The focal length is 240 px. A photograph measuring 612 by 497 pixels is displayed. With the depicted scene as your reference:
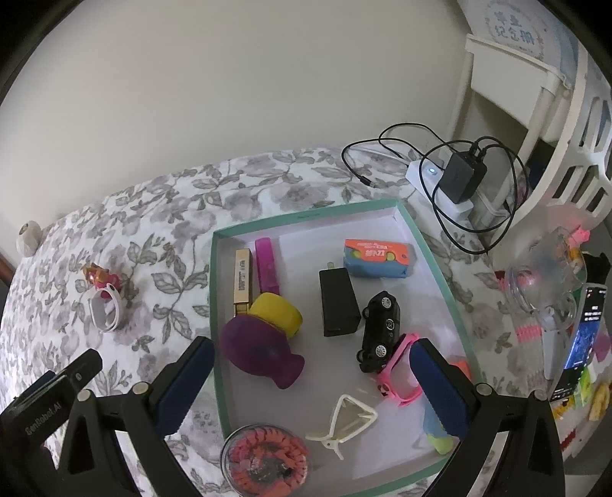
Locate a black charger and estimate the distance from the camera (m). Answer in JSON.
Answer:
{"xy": [461, 176], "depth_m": 0.235}

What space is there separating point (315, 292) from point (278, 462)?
163mm

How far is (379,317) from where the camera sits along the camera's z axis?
194mm

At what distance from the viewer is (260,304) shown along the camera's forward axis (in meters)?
0.188

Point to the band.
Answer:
[107,313]

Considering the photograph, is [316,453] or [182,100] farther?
[182,100]

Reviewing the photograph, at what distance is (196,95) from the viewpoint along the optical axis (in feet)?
0.956

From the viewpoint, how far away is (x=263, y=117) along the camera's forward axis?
355 mm

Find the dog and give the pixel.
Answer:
(100, 278)

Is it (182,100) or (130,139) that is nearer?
(182,100)

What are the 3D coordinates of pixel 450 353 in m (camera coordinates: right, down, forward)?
(0.140, 0.083, 0.194)

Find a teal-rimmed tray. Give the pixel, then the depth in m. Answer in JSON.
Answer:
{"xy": [301, 218], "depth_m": 0.266}

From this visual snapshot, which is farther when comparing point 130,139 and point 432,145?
point 432,145

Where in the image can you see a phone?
(583, 328)

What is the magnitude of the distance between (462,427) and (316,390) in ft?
0.501

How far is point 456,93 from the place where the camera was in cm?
30.2

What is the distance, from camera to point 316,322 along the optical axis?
0.727 feet

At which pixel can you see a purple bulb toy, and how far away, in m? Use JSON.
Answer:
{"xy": [258, 350], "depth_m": 0.161}

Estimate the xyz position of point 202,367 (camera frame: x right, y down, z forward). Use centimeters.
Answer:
(-4.7, 4.3, 8.9)

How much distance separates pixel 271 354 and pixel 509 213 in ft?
1.376

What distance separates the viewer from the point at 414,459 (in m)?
0.146

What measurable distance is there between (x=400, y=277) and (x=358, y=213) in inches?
3.68

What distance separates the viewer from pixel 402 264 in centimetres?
22.9
